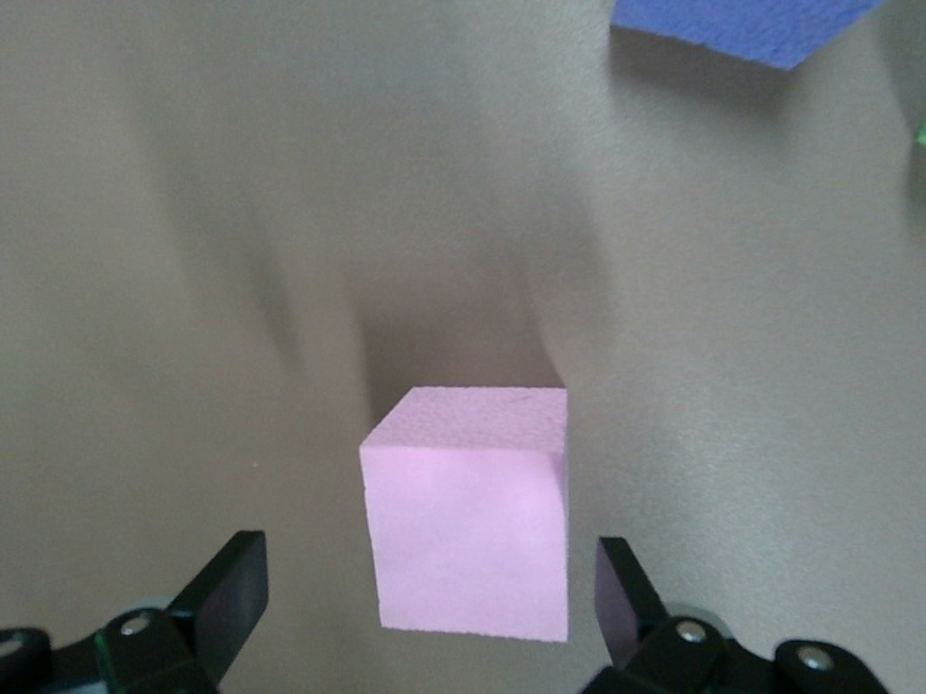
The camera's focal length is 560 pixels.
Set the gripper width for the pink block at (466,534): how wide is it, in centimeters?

Just about 5.9 cm.

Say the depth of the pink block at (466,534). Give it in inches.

Estimated at 6.5 in.

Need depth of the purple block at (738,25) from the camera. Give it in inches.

The depth is 6.1 in.

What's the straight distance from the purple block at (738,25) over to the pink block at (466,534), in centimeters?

Looks like 16.5 cm.

